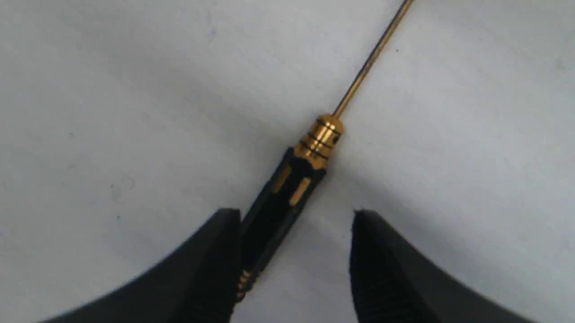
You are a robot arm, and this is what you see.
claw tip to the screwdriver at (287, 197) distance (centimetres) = 4
